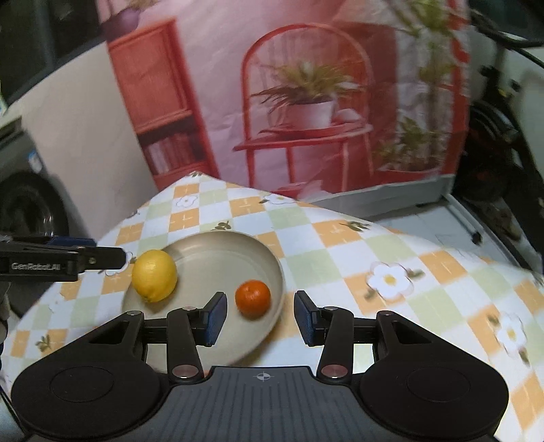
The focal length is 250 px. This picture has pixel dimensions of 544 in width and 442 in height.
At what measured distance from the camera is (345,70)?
0.609 m

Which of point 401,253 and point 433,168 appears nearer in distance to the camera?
point 401,253

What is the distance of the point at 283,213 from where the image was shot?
0.400m

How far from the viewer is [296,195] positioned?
0.883m

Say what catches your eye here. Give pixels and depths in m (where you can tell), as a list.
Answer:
- washing machine [31, 204]
- plate [221, 248]: 0.337 m
- orange [253, 299]: 0.250 m
- lemon [155, 275]: 0.273 m

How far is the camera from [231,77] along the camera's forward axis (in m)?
0.596

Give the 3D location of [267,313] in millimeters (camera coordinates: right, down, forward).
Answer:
(8, 78, 251)

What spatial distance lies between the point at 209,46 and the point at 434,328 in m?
0.752

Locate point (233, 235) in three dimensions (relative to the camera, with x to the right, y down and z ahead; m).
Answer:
(-0.035, -0.002, 0.332)

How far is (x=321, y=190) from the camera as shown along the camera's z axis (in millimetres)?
884

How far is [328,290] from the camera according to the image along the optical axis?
27.7 centimetres

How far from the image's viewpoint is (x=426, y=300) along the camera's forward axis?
0.773 ft

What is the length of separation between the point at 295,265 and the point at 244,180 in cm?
55.8

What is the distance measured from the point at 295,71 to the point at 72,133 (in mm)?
971

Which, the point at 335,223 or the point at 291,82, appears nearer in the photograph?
the point at 335,223

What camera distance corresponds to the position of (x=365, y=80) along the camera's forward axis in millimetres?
633

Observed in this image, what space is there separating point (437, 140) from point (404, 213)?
0.400 metres
